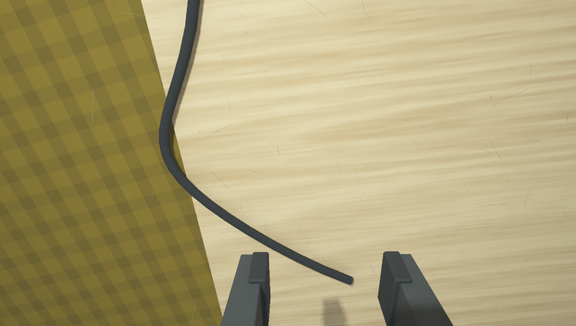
How much further from the lens than the point at (403, 9) is the point at (263, 239)? No need to be exact.

5 centimetres

Which is farther from the spot the photo was taken from, the point at (270, 318) or the point at (489, 37)?

the point at (270, 318)

I'm wondering how far the point at (270, 318) is from the point at (403, 9). No need to be exact.

26 centimetres

Range to the point at (401, 32)? No need to be exact.

20 centimetres

Estimate the true distance between the point at (263, 239) and the point at (489, 37). No need to be exact.

20 centimetres

Give the depth of the point at (508, 307) relative to the camera. No need to be exact.

28 centimetres

